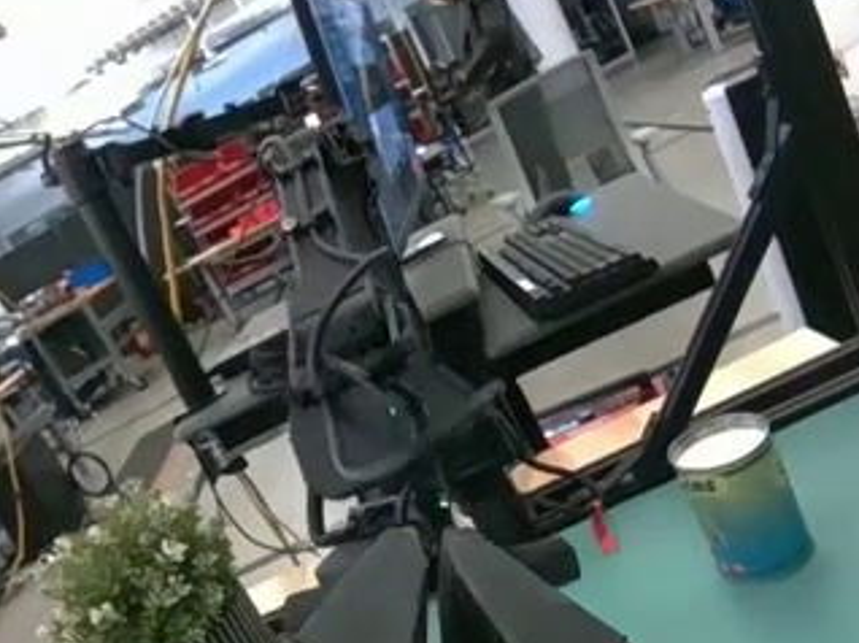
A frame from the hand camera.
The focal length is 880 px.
gripper aperture needed for the can?
6.2cm.

Please tell me how long the can is.
11.3cm.

Depth of the can from the viewer?
57.8cm.

how far away is the plant seen at (136, 582) from the camera in this shot
66.0cm.

